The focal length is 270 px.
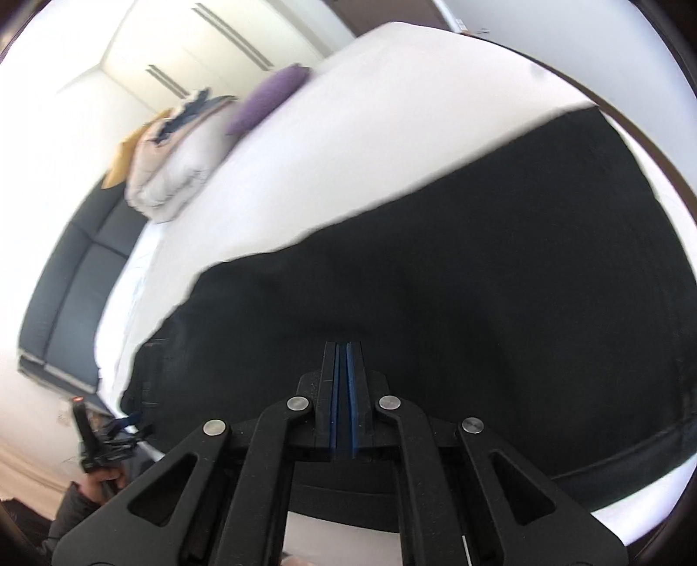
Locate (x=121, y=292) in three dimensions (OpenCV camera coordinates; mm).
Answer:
(-1199, 71, 1082)

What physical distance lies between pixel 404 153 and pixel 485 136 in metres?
0.106

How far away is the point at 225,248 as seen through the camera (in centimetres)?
51.9

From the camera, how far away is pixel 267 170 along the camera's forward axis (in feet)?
1.902

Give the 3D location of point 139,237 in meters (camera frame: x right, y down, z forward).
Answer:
(-1.437, -0.293, 1.474)

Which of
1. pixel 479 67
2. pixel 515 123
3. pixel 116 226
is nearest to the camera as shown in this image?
pixel 515 123

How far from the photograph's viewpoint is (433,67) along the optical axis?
1.259ft

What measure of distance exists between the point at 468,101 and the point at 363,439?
15.60 inches

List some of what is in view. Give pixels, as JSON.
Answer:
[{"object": "jeans", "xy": [435, 283]}]

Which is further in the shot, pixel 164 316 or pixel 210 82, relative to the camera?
pixel 210 82

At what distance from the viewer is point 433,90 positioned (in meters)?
0.338

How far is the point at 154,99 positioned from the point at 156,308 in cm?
265.6

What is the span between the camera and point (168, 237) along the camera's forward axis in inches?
42.97

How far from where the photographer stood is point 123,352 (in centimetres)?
85.8

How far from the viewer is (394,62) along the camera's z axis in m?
0.509

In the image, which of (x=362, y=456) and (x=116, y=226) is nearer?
(x=362, y=456)

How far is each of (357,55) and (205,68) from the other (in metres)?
1.982

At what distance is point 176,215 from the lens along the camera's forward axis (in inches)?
46.44
